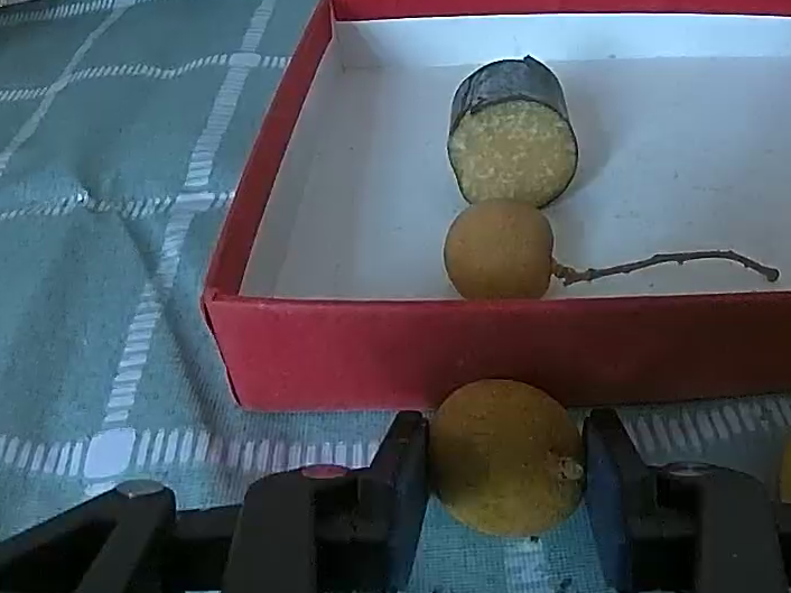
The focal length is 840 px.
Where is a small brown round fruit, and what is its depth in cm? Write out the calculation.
Location: (506, 455)
Endpoints: (505, 380), (505, 537)
Size in pixels = 537 - 380 = 157 px
Physical size ≈ 2.8 cm
Distance from the camera = focal length * physical size / size in pixels = 840 * 2.8 / 157 = 15.0 cm
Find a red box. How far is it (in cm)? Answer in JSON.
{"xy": [750, 345], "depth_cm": 17.0}
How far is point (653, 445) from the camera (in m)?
0.174
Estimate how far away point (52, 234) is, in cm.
23.7
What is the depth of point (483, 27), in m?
0.322
